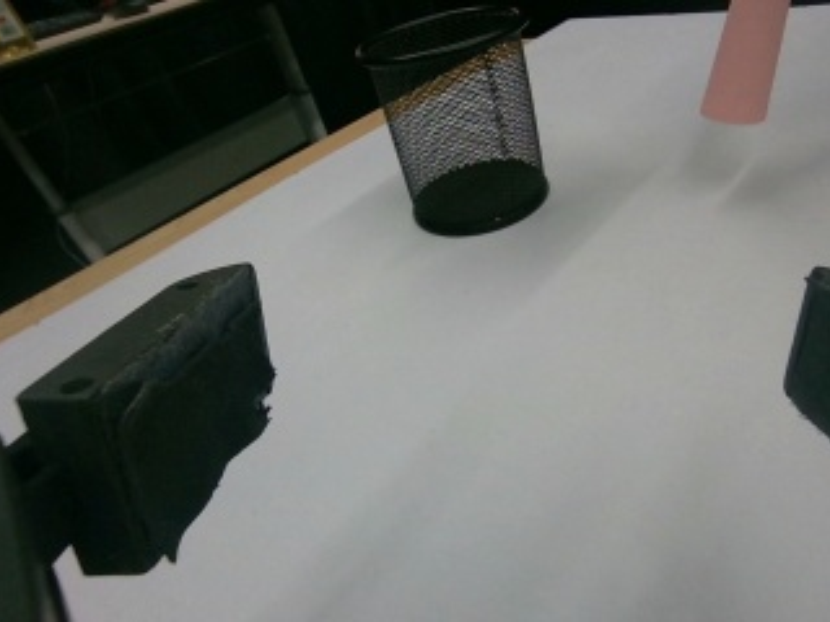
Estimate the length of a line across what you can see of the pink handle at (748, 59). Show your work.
True span: about 2.7 cm
Endpoints: (718, 53), (776, 66)
Span in the image = sqrt((776 - 718)^2 + (66 - 53)^2) = 59 px
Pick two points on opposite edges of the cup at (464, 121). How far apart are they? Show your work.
True span: about 7.5 cm
Endpoints: (396, 144), (531, 99)
Span in the image = sqrt((531 - 396)^2 + (144 - 99)^2) = 142 px
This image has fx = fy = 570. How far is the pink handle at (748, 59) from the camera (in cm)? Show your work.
Distance = focal length * true span / span in the image = 570 * 2.7 / 59 = 26.1 cm
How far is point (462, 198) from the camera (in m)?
0.306
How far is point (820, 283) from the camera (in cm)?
8.3
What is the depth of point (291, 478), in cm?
20.5
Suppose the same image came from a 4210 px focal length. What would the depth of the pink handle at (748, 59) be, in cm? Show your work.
Distance = focal length * true span / span in the image = 4210 * 2.7 / 59 = 192.7 cm
